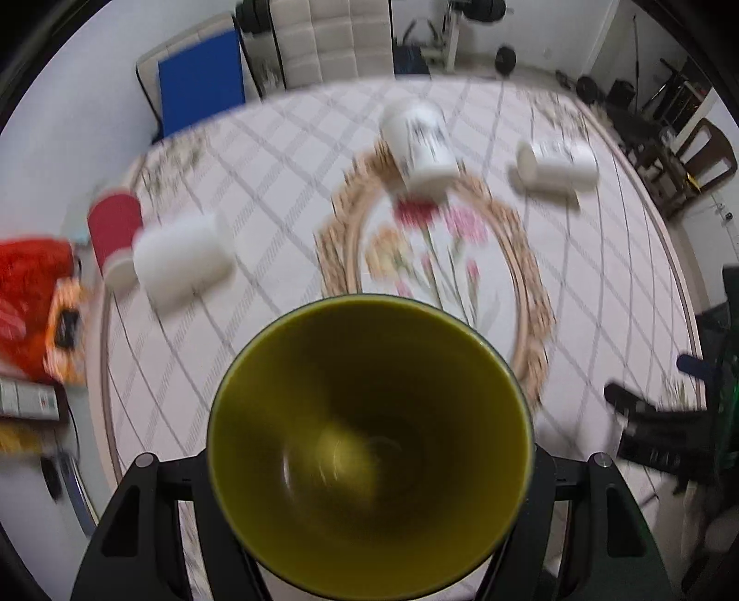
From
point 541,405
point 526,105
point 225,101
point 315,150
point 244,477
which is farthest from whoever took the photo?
point 225,101

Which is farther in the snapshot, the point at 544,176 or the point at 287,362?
the point at 544,176

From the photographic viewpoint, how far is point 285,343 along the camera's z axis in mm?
71

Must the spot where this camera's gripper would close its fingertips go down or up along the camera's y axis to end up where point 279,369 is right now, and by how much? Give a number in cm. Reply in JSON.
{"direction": "up", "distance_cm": 2.0}

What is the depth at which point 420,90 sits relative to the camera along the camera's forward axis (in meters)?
0.330

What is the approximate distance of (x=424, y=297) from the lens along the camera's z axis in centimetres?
24.8

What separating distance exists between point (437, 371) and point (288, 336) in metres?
0.043

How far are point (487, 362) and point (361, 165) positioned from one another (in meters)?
0.292

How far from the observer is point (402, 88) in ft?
1.086

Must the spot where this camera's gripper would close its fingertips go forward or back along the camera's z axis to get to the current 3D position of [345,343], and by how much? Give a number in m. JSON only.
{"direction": "back", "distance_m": 0.050}

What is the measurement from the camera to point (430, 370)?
82 mm

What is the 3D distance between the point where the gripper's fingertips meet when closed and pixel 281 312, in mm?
148

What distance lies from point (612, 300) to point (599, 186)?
0.603 feet

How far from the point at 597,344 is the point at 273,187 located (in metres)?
0.398

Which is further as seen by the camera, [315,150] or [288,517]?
[315,150]

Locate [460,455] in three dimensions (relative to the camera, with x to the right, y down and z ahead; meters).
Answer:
(0.030, 0.048, 0.085)

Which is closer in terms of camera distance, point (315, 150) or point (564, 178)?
point (564, 178)

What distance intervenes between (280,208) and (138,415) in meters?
0.287

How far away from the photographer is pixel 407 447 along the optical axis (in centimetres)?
11.9

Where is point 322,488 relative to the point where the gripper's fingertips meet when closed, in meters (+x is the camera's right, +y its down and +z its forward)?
(-0.019, 0.035, -0.033)

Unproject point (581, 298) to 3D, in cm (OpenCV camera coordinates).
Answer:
(22.4, -1.7, 24.2)

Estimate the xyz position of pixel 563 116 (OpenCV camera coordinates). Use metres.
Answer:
(0.343, -0.355, 0.325)

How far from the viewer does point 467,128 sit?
0.305 m

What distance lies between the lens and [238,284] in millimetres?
258

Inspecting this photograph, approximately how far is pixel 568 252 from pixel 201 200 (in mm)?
440

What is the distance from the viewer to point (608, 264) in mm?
252

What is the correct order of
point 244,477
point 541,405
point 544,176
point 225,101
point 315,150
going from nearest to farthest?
point 244,477 → point 541,405 → point 544,176 → point 315,150 → point 225,101
